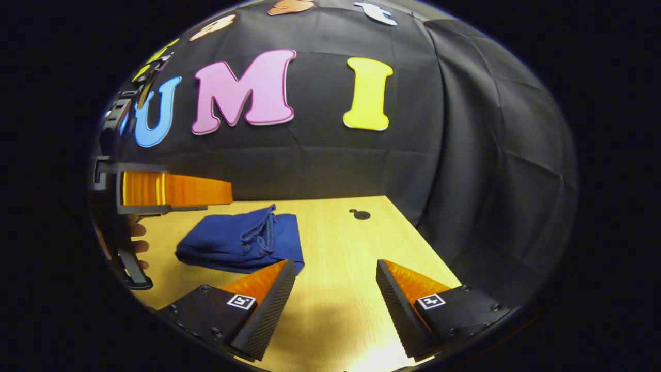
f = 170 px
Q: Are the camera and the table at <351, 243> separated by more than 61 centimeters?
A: No.
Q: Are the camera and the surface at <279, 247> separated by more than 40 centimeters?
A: No.
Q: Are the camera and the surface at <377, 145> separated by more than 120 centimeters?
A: No.
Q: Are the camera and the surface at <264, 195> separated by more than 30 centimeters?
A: Yes.
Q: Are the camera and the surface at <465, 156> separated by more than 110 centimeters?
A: No.
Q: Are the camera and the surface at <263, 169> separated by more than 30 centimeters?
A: Yes.
